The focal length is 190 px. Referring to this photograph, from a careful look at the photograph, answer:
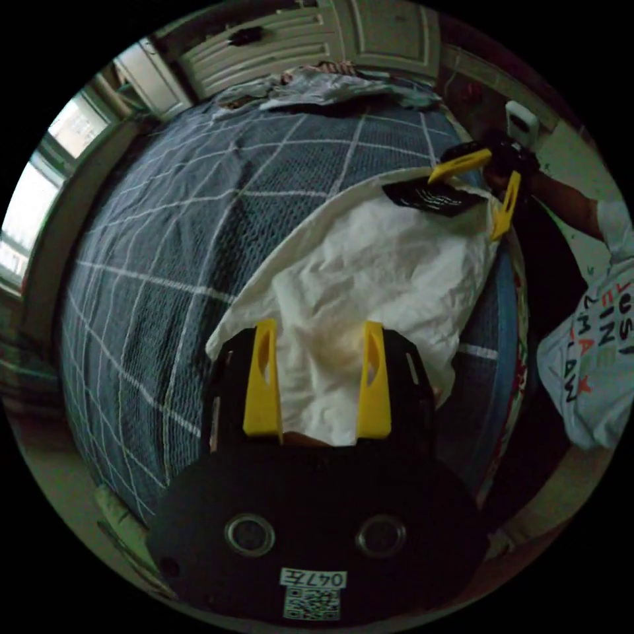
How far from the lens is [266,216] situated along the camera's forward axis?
272 millimetres

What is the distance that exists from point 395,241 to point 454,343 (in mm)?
137

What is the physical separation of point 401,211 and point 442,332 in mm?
166

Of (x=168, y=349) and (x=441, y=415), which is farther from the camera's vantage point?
(x=168, y=349)

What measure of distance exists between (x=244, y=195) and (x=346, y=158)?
21.8 cm

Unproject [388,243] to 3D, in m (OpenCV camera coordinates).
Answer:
(0.084, -0.097, 0.207)

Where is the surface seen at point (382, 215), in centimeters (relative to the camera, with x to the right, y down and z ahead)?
(8.3, -14.1, 21.5)

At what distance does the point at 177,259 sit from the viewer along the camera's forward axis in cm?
28.5

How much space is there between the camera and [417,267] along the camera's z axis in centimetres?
20.5

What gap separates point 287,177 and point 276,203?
7.7 centimetres

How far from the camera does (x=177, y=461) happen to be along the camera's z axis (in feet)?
0.67

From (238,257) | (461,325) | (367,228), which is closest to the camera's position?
(461,325)

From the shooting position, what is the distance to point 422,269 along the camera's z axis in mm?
203

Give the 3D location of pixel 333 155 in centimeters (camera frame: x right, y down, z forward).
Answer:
(2.8, -34.9, 29.6)

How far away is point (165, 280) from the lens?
27.8cm

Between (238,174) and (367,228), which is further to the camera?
(238,174)

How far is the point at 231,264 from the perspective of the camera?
261 mm

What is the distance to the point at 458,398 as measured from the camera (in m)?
0.18

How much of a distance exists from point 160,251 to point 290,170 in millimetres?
325

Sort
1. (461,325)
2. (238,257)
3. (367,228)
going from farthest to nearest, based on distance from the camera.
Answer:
1. (238,257)
2. (367,228)
3. (461,325)

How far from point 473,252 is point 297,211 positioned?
0.27 m

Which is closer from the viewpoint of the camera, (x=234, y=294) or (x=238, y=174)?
(x=234, y=294)

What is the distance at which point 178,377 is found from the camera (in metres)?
0.23
